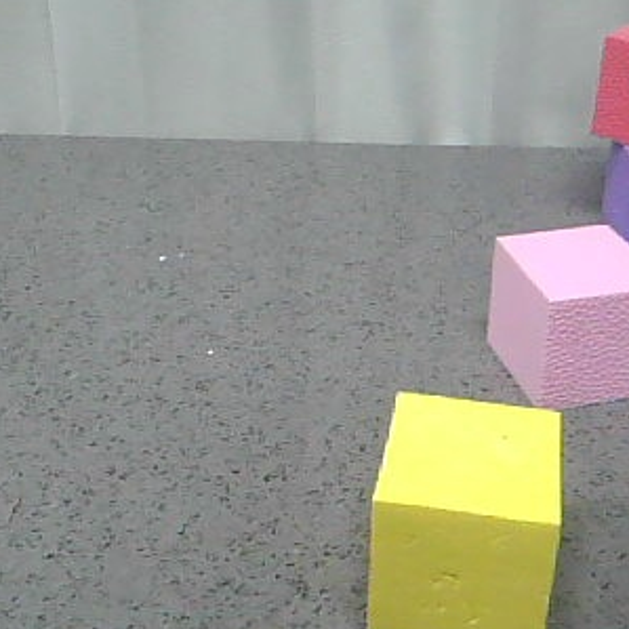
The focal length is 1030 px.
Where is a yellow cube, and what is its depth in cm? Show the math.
Pixel: (468, 503)
Opposite edges: (373, 511), (558, 537)
Size in the image = sqrt((558 - 373)**2 + (537 - 511)**2) = 187 px
True size ~ 5.9 cm
Depth = focal length * true size / size in the image = 1030 * 5.9 / 187 = 32.5 cm
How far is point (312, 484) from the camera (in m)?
0.426
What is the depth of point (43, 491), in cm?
42.1
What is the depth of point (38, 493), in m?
0.420
